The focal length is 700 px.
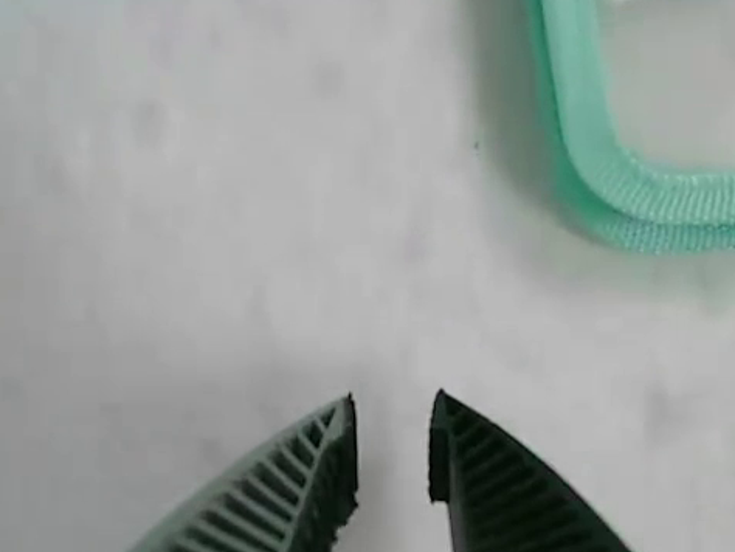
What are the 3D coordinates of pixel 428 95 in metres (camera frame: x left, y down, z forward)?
(-0.016, -0.048, 0.184)

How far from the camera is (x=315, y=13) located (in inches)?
7.24

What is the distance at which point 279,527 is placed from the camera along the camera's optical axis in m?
0.098

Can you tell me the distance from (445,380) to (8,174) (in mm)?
124

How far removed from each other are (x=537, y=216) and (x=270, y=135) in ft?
0.241

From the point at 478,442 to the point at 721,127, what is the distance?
0.128 m

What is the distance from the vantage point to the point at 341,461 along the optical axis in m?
0.121

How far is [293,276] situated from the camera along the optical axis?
18.2cm

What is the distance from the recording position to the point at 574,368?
18.4cm

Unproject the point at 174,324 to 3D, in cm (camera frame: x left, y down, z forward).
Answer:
(4.9, 1.2, 18.1)

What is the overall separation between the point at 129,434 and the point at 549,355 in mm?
110

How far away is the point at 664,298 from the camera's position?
0.185m

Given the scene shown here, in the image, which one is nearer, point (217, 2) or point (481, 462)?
point (481, 462)

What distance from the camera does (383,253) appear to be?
0.600 ft

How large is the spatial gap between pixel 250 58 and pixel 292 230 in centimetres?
4.6

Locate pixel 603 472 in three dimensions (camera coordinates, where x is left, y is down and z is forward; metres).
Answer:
(-0.062, 0.052, 0.182)

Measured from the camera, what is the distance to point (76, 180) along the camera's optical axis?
18.4cm

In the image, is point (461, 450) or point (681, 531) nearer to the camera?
point (461, 450)

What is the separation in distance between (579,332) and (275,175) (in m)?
0.090

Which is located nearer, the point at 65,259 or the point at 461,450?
the point at 461,450

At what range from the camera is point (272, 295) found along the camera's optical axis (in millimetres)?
181
